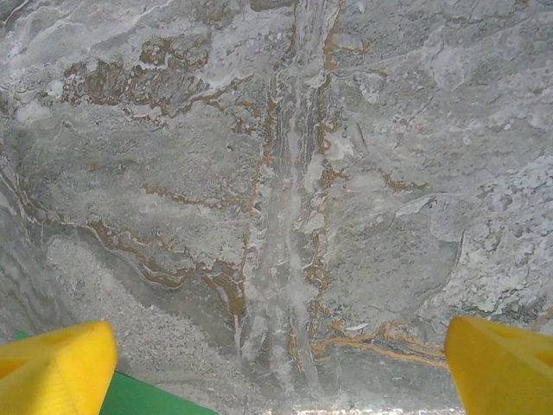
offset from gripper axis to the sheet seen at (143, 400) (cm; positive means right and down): [-8.5, 12.5]
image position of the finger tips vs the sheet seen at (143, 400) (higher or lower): higher
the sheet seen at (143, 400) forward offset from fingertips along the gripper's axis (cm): 6.8
